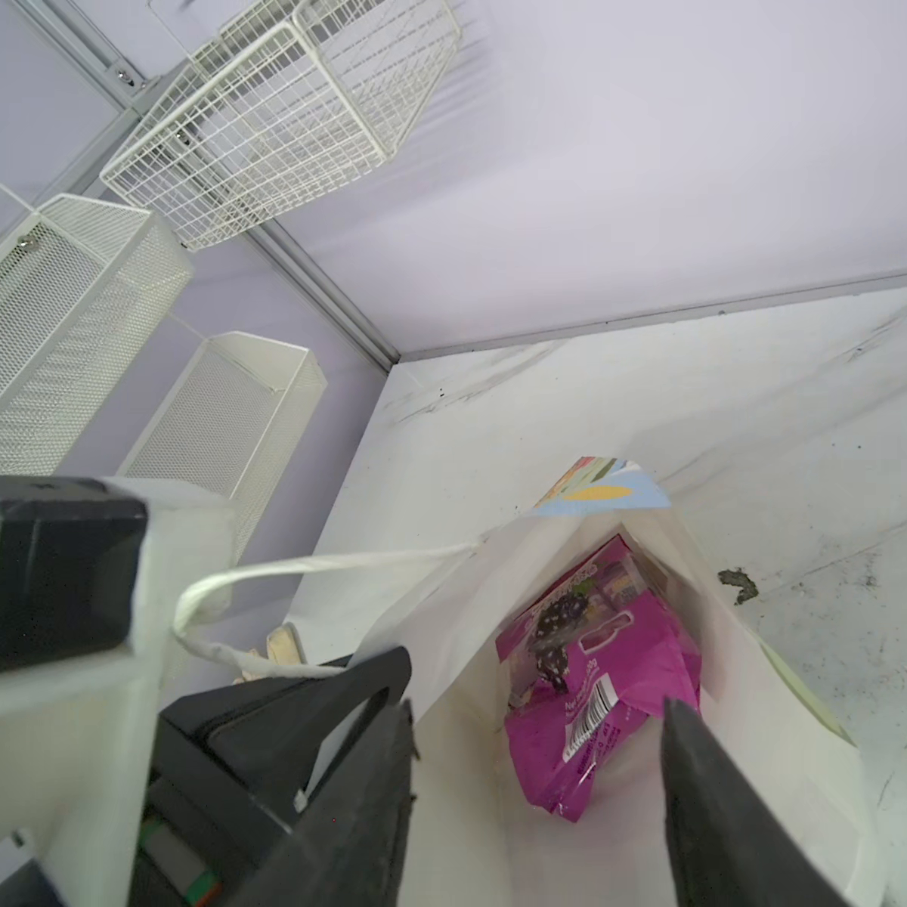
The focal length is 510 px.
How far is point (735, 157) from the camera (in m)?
0.44
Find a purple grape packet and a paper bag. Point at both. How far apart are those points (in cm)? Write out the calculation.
Purple grape packet: pixel (601, 653), depth ≈ 30.6 cm
Paper bag: pixel (591, 861), depth ≈ 28.5 cm
Offset in the image plane ≈ 10.2 cm
Depth offset = 30.6 - 28.5 = 2.1 cm
Distance = sqrt(offset in the image plane^2 + depth offset^2) = sqrt(10.2^2 + 2.1^2) = 10.4 cm
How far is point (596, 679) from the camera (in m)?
0.29
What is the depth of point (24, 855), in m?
0.12
